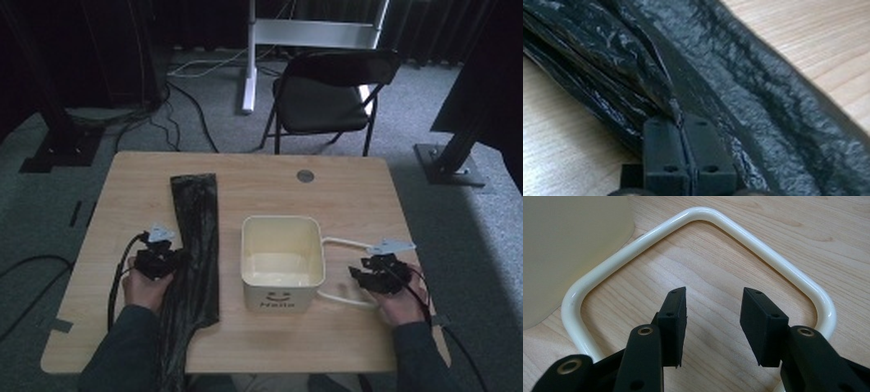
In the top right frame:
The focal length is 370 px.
* **estimated depth of the black plastic bag at column 621, row 57:** 4.6 inches.
* **farthest of the spot at column 795, row 39 and the spot at column 749, row 136:** The spot at column 795, row 39.
* **the spot at column 775, row 106 z-depth:** 6.0 inches.
* **more remote of the spot at column 756, row 193 and the spot at column 830, row 165:** The spot at column 830, row 165.
* **distance the spot at column 749, row 136 to the spot at column 673, row 12:** 2.9 inches.
